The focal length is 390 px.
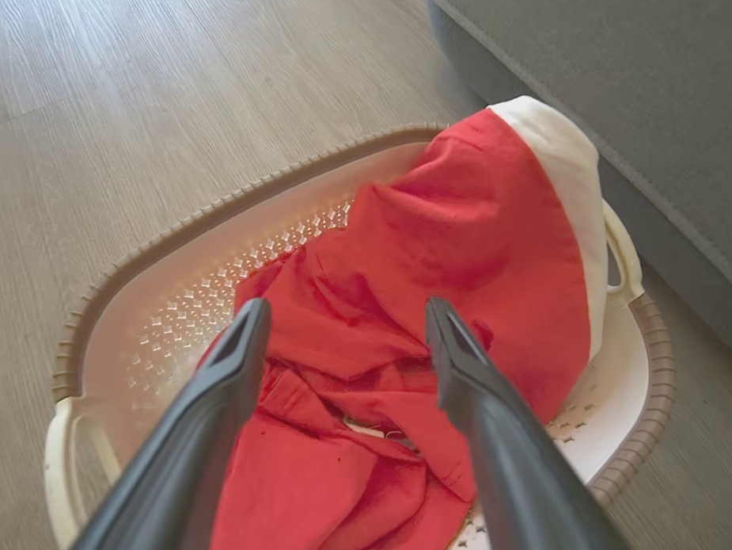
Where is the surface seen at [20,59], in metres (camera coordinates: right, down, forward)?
(-0.450, -0.281, 0.462)

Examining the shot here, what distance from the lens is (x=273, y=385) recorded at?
23.6cm

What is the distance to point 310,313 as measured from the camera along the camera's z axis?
24.7 cm

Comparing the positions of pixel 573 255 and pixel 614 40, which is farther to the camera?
pixel 614 40

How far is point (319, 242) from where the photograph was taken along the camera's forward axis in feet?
0.852

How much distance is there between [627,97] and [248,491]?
0.351 m

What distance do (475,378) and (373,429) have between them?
183mm

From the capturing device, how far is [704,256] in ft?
0.939

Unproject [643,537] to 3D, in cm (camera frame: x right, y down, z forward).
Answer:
(22.6, 21.4, 31.2)

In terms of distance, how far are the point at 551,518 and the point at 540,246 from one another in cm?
19.0

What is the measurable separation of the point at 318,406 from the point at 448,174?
0.160 m

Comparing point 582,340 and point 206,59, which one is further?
point 206,59

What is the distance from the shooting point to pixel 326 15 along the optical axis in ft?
1.719

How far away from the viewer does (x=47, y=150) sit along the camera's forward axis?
0.411 meters

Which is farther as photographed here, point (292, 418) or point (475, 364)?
point (292, 418)

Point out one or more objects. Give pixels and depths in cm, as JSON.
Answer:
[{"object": "side handle", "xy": [626, 258], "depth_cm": 21.6}]

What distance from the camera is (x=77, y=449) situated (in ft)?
0.560

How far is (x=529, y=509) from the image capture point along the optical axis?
65mm
